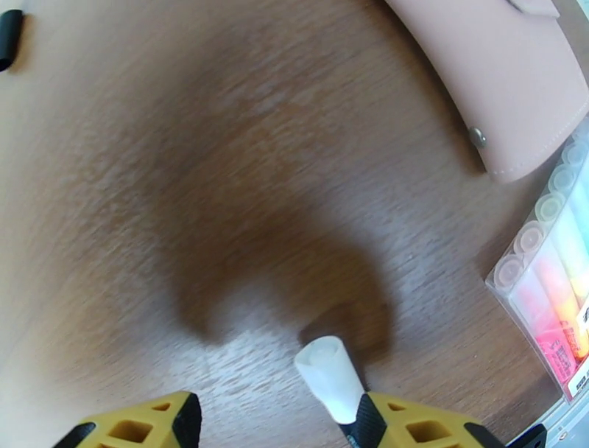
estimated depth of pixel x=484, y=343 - 0.10 m
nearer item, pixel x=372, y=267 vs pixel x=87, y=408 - pixel x=372, y=267
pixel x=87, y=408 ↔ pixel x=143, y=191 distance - 0.13 m
